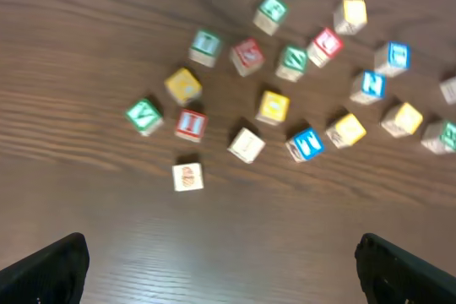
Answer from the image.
<question>With only rightward moves allowed in the camera's view, which of the cube near column 143, row 115 or the block near column 247, row 146 should be moved to close the gap between them?
[a] the cube
[b] the block</question>
<answer>[a] the cube</answer>
<question>If a robot told to pick up whichever of the cube near column 143, row 115 or the block near column 247, row 146 is on the left grabbed the wrong one, which did it grab?
[a] the block
[b] the cube</question>
<answer>[a] the block</answer>
